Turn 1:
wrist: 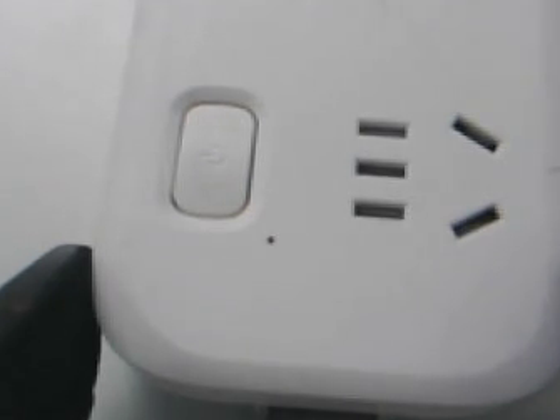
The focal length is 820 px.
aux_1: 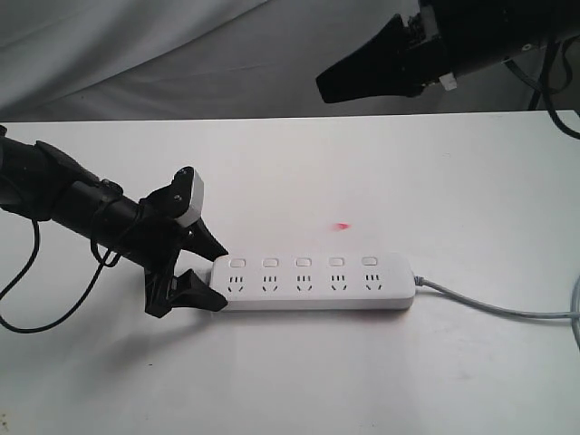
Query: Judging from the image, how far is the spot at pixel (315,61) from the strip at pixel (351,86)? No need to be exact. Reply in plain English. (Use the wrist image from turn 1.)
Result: The 3D distance between the spot at pixel (315,61) and the strip at pixel (351,86) comes to 6 millimeters.
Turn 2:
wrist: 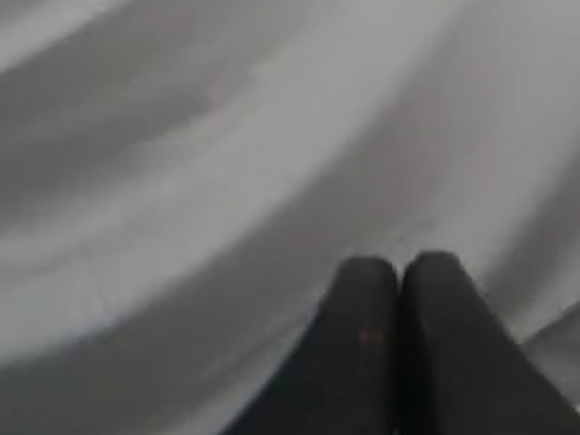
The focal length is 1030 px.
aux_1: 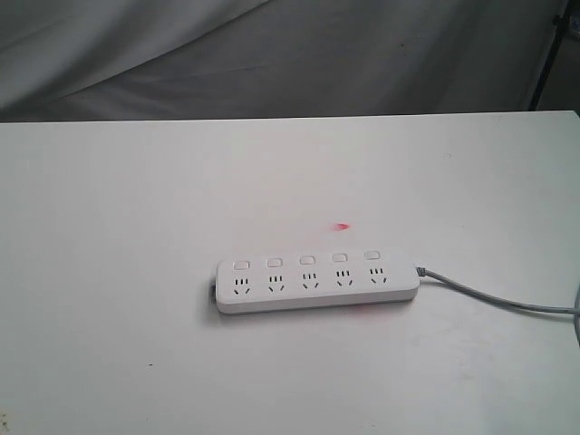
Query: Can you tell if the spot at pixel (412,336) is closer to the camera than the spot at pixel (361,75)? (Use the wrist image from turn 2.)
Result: Yes.
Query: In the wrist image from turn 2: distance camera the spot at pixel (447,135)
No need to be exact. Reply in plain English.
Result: From where the picture was taken, the spot at pixel (447,135) is about 1174 millimeters away.
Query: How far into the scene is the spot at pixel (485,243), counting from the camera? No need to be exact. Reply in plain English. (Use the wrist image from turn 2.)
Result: Along the camera's viewing axis, the spot at pixel (485,243) is 1210 millimeters out.
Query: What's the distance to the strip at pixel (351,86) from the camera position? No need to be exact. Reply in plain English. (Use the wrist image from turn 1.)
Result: The depth of the strip at pixel (351,86) is 110 millimeters.
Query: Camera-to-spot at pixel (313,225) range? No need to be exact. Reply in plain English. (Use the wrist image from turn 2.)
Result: The photo places the spot at pixel (313,225) at a depth of 1223 millimeters.
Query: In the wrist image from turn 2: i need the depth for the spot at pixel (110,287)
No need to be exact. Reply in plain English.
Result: Seen from the camera, the spot at pixel (110,287) lies at a depth of 1270 millimeters.
